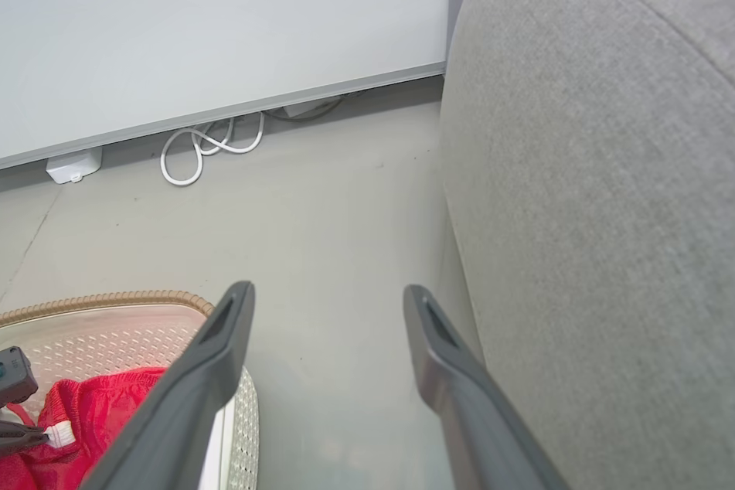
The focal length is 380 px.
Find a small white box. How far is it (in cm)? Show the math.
Position in the image: (71, 165)
Endpoints: (48, 173), (100, 161)
Span in pixels = sqrt((100 - 48)^2 + (173 - 161)^2) = 53 px
Physical span ≈ 9.6 cm
Depth = focal length * physical span / span in pixels = 380 * 9.6 / 53 = 68.8 cm
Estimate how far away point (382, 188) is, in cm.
56.1
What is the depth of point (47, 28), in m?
0.490
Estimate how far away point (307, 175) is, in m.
0.603
